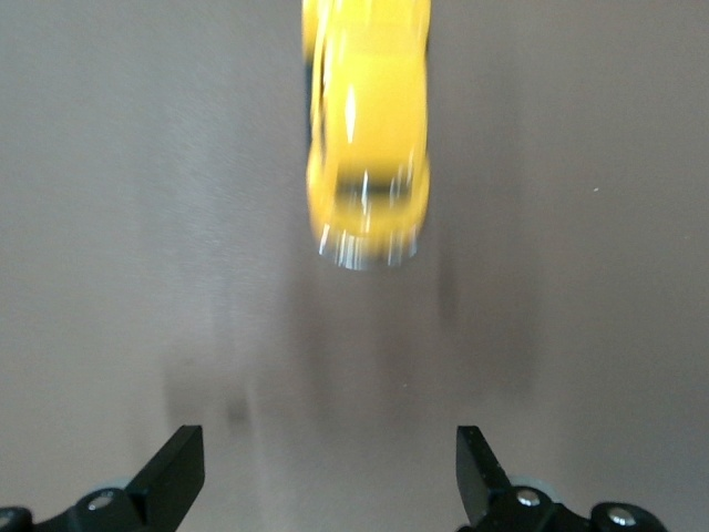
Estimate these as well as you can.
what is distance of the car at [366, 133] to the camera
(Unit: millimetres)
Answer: 133 mm
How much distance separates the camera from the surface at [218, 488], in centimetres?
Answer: 18.2 cm
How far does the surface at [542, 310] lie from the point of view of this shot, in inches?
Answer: 7.5 in
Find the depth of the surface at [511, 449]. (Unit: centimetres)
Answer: 19.4 cm
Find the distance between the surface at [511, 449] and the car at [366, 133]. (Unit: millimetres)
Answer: 153 mm
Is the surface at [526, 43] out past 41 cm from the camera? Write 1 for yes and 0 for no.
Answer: 0
